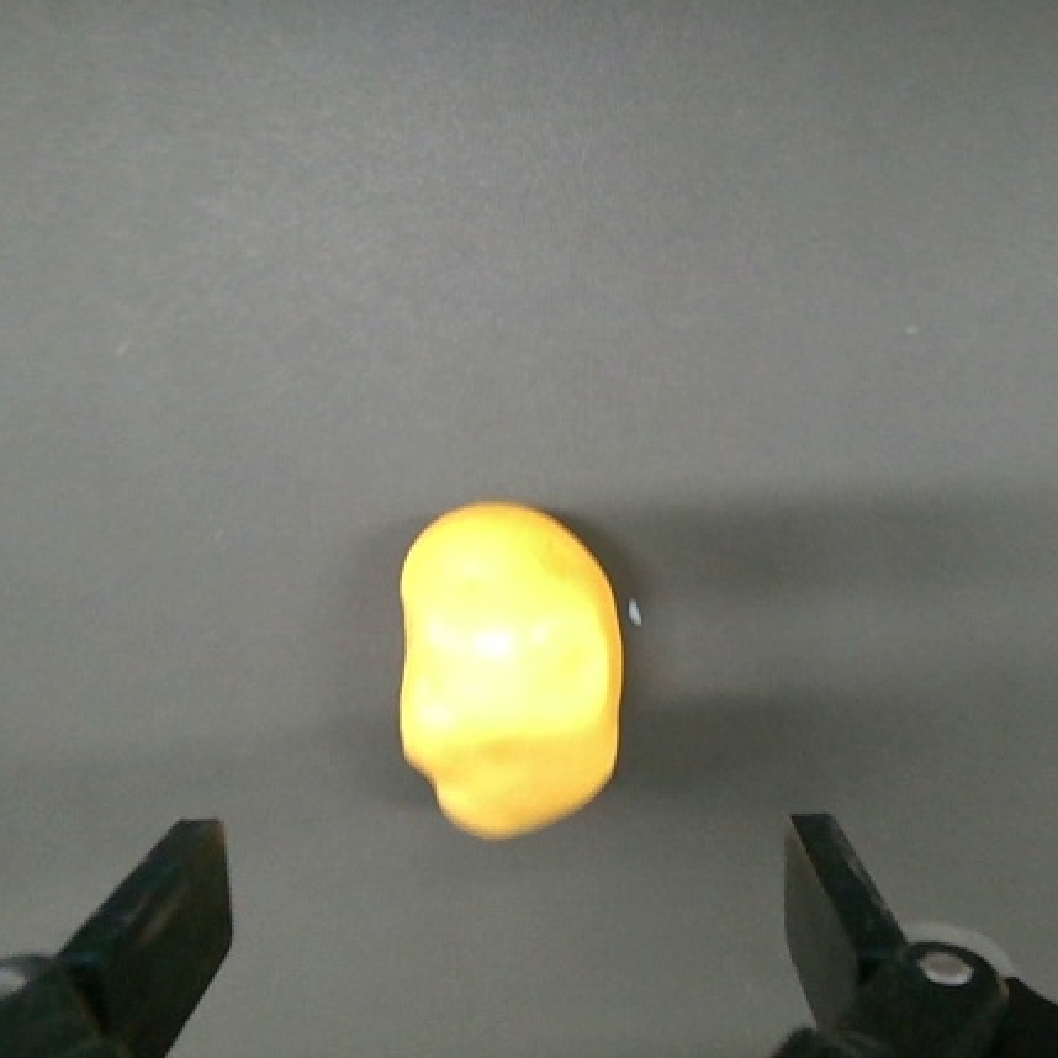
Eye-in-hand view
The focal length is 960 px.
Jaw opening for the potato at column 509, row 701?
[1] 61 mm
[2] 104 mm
1
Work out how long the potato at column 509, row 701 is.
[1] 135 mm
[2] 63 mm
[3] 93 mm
3
